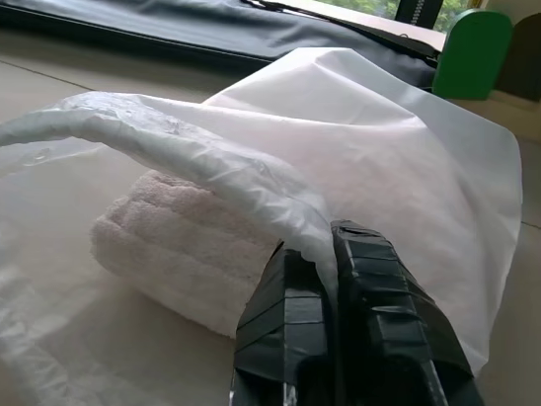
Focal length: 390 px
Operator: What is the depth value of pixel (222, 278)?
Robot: It's about 12.1 cm away.
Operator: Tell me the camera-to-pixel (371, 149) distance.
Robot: It's about 14.1 cm away.
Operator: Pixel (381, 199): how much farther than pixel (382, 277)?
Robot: 6.4 cm, approximately.
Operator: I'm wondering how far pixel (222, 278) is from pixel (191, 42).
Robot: I get 29.2 cm.
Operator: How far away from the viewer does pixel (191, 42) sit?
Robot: Approximately 35.2 cm.
